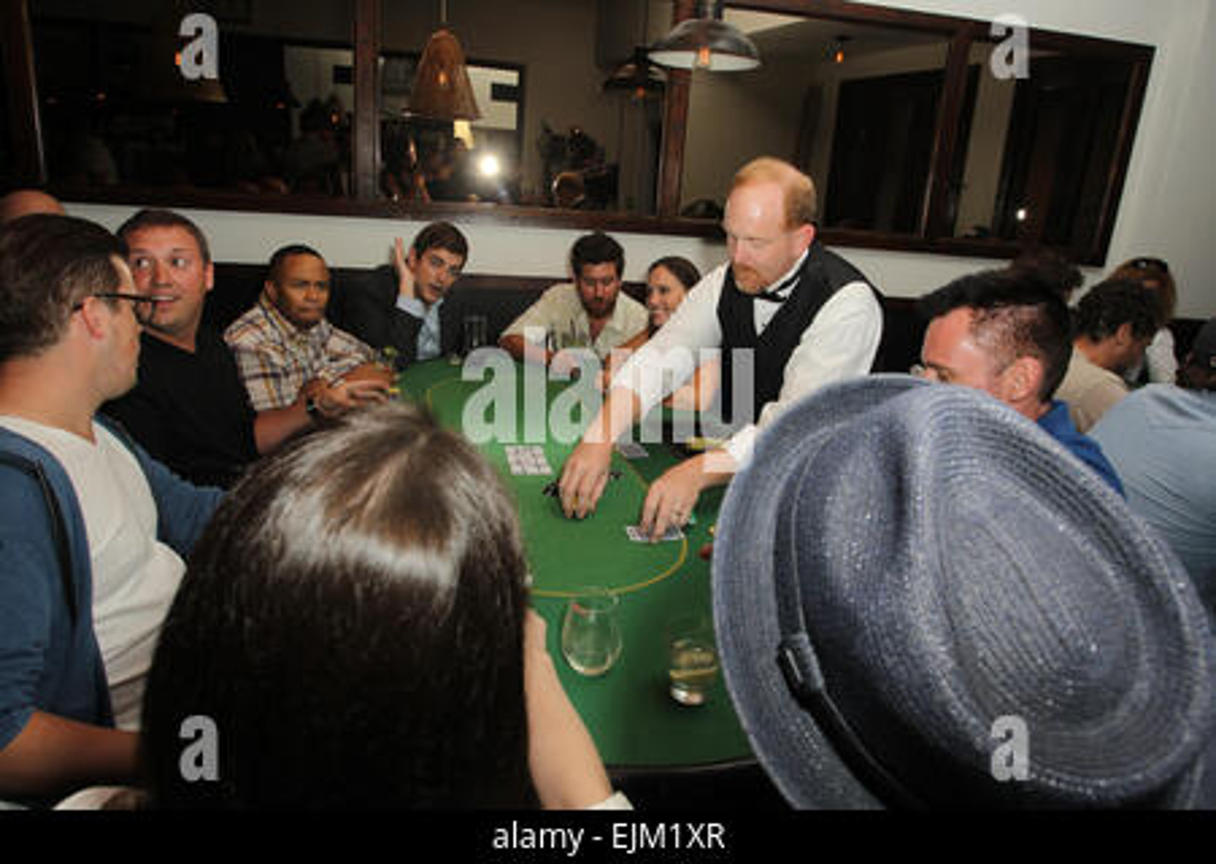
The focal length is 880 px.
Operator: Looking at the picture, what's the actual width of the woman with dark hair located at 366,638? (in inches) Leave out the unit.
Robot: 13.0
Operator: How wide does the hand have to open to take the drinking glass located at 593,633? (in inches) Leave out the unit.
Robot: 2.8
Operator: Looking at this picture, how long is the drinking glass located at 593,633? (in inches) Leave out the unit.
Robot: 4.3
Operator: Tell me the distance between the camera and the green felt poker table. (in inches) Leave out the unit.
Robot: 55.8
Operator: Compute the depth of the woman with dark hair located at 366,638 in camera coordinates. (in inches) Leave out the unit.
Robot: 22.8
